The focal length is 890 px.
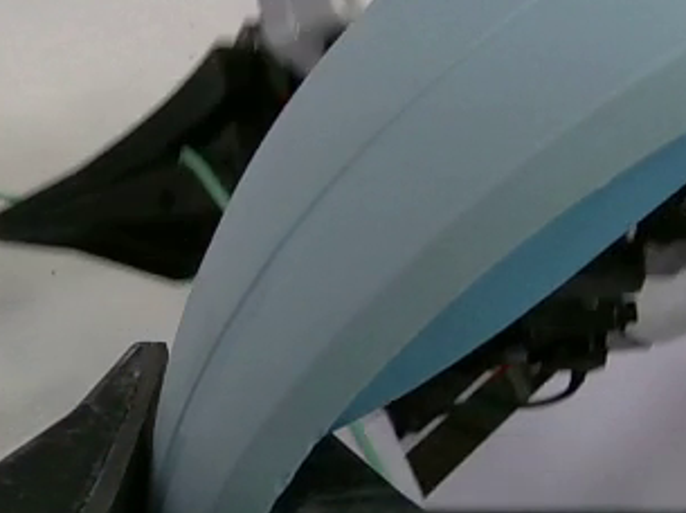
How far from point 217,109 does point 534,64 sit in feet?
0.765

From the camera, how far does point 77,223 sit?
32.5 centimetres

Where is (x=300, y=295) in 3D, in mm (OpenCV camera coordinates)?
(-4, 3, 76)

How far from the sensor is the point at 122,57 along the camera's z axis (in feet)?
1.685

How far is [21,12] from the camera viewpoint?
0.478m

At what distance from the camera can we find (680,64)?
0.065 metres

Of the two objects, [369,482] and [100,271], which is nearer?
[369,482]

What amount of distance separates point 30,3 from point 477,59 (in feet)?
1.530

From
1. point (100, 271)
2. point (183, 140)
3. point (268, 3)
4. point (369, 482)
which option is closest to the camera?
point (369, 482)

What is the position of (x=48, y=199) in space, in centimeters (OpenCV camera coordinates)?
(-11.3, -2.2, 32.9)

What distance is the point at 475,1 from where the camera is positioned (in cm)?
8.1

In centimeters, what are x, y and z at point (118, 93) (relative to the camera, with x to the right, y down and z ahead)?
(-13.2, -9.6, 50.7)

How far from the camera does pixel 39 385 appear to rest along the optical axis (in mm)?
441

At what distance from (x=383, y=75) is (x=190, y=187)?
241 millimetres

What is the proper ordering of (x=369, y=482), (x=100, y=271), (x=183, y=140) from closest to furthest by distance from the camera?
(x=369, y=482)
(x=183, y=140)
(x=100, y=271)

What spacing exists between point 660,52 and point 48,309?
428 millimetres

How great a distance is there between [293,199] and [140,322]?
42.0cm

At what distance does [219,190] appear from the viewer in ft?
1.031

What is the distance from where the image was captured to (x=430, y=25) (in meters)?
0.084

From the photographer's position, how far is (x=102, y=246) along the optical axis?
33.1 cm

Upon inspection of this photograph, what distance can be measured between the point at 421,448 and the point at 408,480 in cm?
2.4

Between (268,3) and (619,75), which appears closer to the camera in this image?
(619,75)

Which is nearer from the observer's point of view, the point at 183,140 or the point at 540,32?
the point at 540,32
